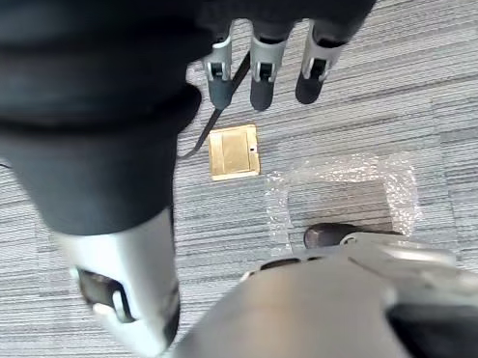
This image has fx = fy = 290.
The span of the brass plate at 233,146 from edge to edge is 10.7 centimetres.
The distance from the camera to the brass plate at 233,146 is 63.5 centimetres.
